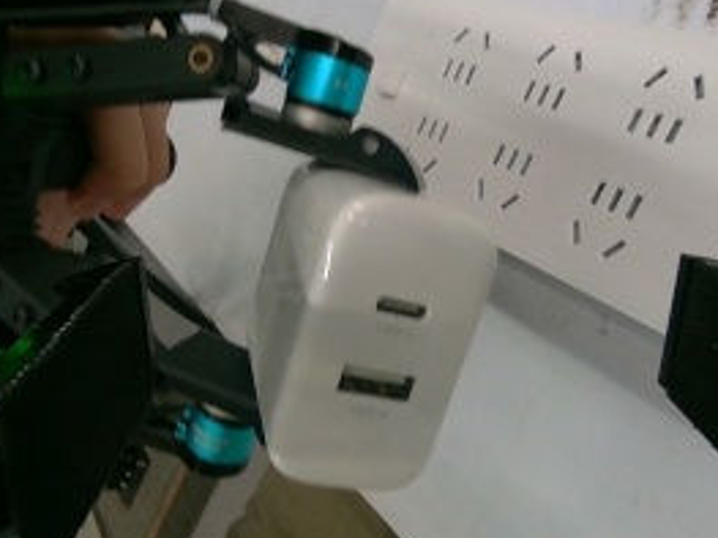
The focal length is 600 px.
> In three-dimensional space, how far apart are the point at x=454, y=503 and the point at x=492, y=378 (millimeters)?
53 mm
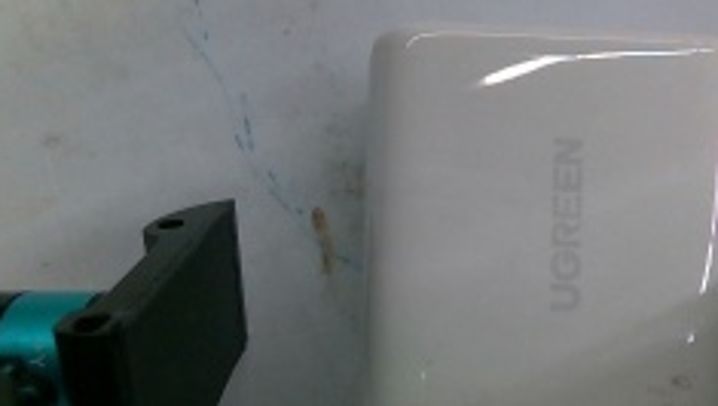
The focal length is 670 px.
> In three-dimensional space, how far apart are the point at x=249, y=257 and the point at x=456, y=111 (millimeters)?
43 mm
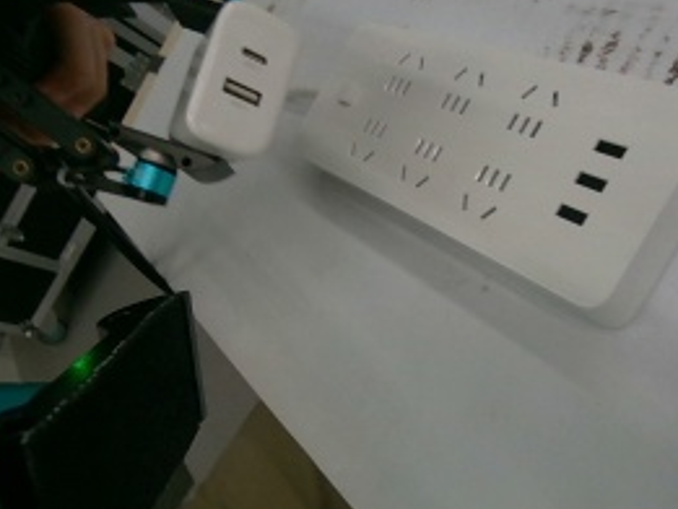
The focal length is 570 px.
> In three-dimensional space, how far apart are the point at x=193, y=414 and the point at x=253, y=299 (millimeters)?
267 mm
